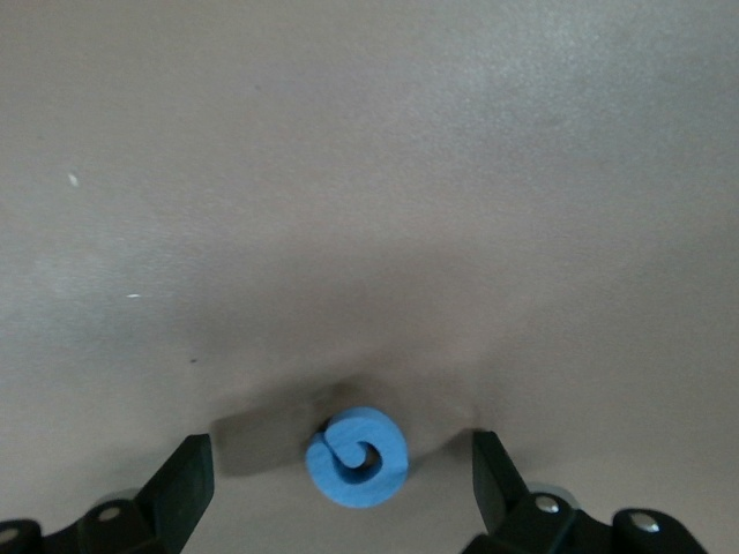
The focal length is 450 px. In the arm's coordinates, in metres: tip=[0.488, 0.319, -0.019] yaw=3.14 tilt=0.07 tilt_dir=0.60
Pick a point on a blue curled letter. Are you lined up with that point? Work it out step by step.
Blue curled letter: pixel (357, 456)
Where the gripper would land: (342, 441)
Gap right in the picture ≈ 0.007 m
Gap up in the picture ≈ 0.005 m, ignoring height (the point only appears below the landing spot because of the viewpoint)
Picture right, in the arm's axes = (cos(yaw), sin(yaw)) = (cos(3.14), sin(3.14)) = (-1.000, 0.002)
Picture up, in the arm's axes = (-sin(yaw), cos(yaw)) = (-0.002, -1.000)
Move = gap right × picture right + gap up × picture up = 0.007 × (-1.000, 0.002) + 0.005 × (-0.002, -1.000) = (-0.007, -0.005) m
Target = tip + move = (0.488, 0.319) + (-0.007, -0.005) = (0.481, 0.314) m
Distance to move = √((-0.007)² + (-0.005)²) = 0.009 m
Lined up (within 0.02 m)? 0.009 < 0.02, so yes
